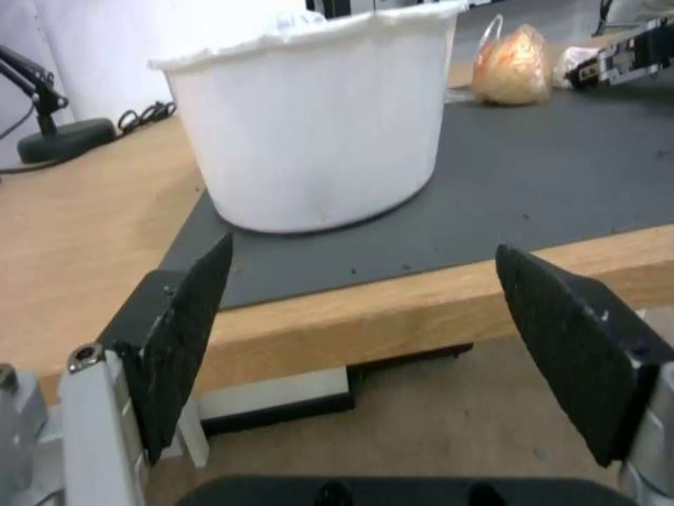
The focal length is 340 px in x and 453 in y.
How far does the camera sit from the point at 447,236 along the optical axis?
0.21 m

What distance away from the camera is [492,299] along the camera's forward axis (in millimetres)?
173

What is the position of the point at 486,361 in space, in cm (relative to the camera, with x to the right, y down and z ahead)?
(52.6, 28.3, 119.9)

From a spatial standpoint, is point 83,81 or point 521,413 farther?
point 521,413

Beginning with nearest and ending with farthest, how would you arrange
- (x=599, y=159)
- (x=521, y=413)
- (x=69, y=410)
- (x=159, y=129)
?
(x=69, y=410) → (x=599, y=159) → (x=159, y=129) → (x=521, y=413)

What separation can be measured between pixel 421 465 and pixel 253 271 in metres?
0.93

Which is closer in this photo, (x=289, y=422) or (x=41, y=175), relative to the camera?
(x=41, y=175)

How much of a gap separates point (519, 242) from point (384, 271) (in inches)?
3.04

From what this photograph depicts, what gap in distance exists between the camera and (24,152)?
542mm

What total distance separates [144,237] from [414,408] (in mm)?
999

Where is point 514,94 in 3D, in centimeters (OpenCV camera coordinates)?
(19.8, -13.4, 38.2)

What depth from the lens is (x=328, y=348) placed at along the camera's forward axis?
0.597ft

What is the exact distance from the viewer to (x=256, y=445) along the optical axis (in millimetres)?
1080

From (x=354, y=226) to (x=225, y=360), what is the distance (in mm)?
103

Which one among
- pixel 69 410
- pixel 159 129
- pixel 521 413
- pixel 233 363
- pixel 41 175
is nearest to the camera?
pixel 69 410

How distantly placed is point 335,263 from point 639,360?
0.489ft

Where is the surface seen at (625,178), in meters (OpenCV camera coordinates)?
(0.189, -0.037, 0.222)

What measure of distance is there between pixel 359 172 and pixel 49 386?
0.19 meters

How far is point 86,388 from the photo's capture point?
6.9 cm

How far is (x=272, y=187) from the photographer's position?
21.0 centimetres

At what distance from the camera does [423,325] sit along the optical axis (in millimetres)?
178

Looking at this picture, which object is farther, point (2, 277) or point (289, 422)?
point (289, 422)

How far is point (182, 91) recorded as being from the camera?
20.3 centimetres
